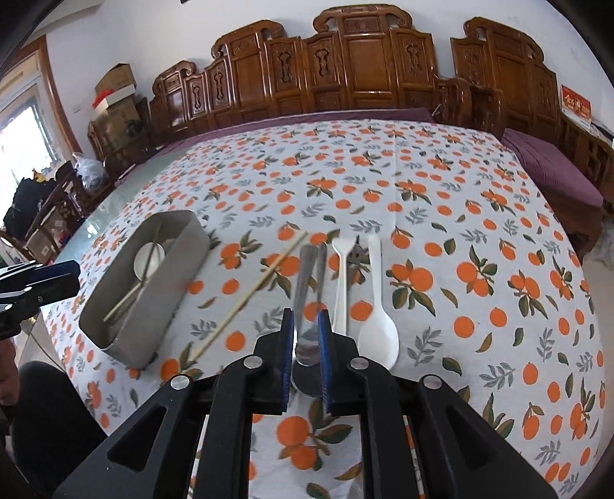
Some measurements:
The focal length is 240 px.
I'd like the distance from the camera to the spot at pixel (489,369). Round it. Reply in plain English.
It's roughly 14 cm from the lens.
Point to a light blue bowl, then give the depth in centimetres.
I can't tell, because I don't see any light blue bowl.
Need depth of the spot at pixel (170,151) from the camera. Round it. Reply in plain English.
About 131 cm from the camera.
